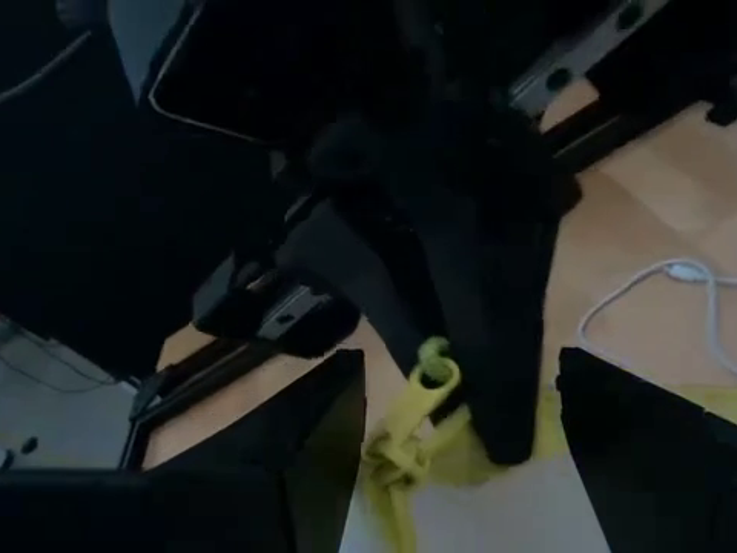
Which one is closer up, the point at (642, 154) or the point at (22, 36)?
Answer:
point at (642, 154)
Which one is closer up, the point at (149, 79) or the point at (601, 151)?
Answer:
point at (149, 79)
Which one is closer up, the point at (25, 381) or the point at (465, 443)?
Answer:
point at (465, 443)
How far does the point at (465, 443) sit from the point at (642, 154) (inches)? Roughly is fine. Digits only.
Answer:
18
How far does the camera sit from the point at (99, 407) (inches)? Roughly is fine. Digits only.
Answer:
111
Find the real distance, not the image one, between the point at (601, 151) and the point at (99, 407). Give it in inches. Roughly is fine. Digits only.
Answer:
118
